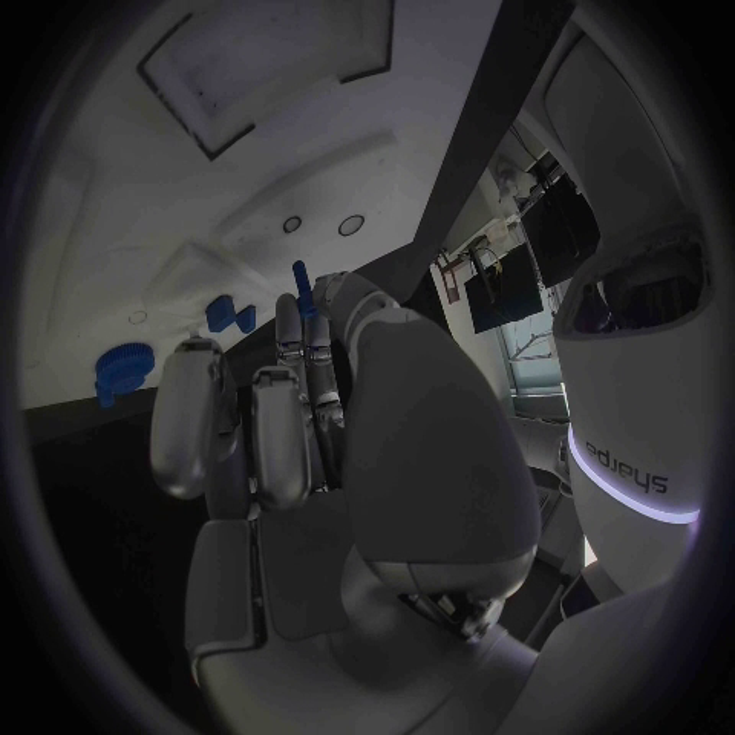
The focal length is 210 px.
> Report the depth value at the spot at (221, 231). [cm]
9.1 centimetres
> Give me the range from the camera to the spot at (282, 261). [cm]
14.7 centimetres
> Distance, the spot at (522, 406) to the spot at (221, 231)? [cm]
439.5 centimetres
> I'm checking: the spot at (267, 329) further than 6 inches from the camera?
yes
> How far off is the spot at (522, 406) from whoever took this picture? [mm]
3149 millimetres
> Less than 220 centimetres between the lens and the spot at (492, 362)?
no
